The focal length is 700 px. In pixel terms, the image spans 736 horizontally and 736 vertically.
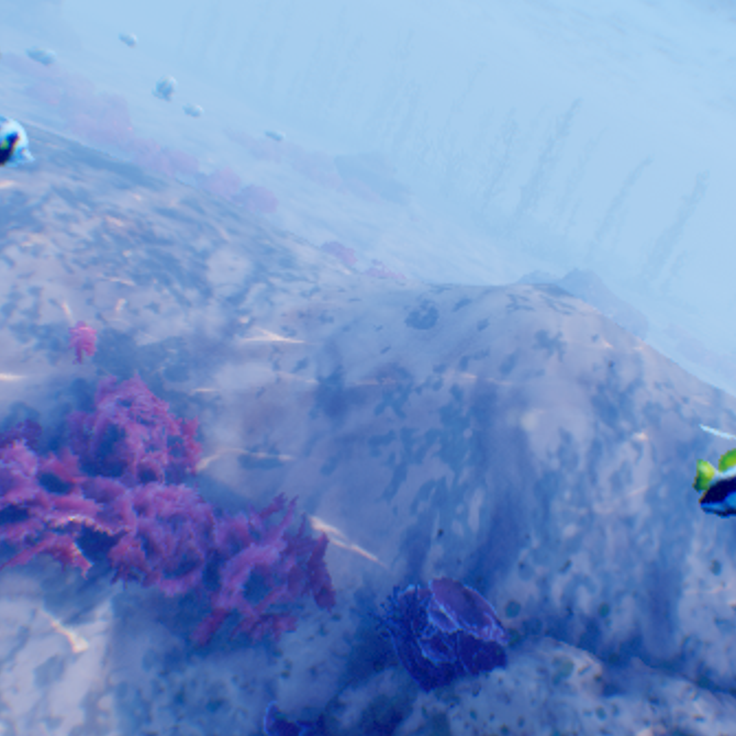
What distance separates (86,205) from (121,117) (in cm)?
1600

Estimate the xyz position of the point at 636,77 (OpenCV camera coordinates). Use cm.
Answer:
(2020, -2172, 5036)

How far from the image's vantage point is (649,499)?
775 cm

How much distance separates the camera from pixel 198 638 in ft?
21.2

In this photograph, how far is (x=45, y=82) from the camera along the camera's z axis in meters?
24.8

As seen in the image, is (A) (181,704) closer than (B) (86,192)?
Yes

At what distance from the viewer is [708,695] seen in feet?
21.9

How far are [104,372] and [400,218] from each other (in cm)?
2423

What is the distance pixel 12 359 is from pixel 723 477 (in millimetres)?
6992

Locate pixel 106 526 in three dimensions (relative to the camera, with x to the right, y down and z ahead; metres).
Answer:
(-2.25, 1.38, 6.45)

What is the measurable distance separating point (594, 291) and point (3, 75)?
20770mm

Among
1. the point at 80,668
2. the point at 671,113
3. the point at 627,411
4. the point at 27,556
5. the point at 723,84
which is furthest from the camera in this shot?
the point at 671,113

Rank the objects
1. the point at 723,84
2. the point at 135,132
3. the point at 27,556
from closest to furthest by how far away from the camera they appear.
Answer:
the point at 27,556 < the point at 135,132 < the point at 723,84

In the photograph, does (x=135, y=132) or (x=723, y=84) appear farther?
(x=723, y=84)

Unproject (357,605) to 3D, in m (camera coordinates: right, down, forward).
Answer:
(-0.07, 2.39, 7.20)

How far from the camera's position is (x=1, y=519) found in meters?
6.66

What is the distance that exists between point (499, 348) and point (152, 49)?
53.1 m

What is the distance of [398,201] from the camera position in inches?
1326

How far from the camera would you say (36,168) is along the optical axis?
10.4 m

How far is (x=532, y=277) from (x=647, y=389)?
16990 mm

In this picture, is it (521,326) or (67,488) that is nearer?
(67,488)

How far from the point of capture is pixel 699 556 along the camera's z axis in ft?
24.7

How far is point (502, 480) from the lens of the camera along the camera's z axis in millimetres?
7715
